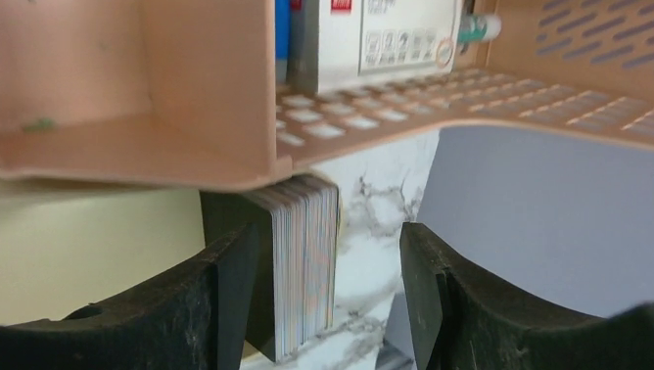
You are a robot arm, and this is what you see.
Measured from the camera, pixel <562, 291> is 0.337 m away.
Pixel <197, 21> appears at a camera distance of 0.136 m.
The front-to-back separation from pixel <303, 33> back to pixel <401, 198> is 0.159 m.
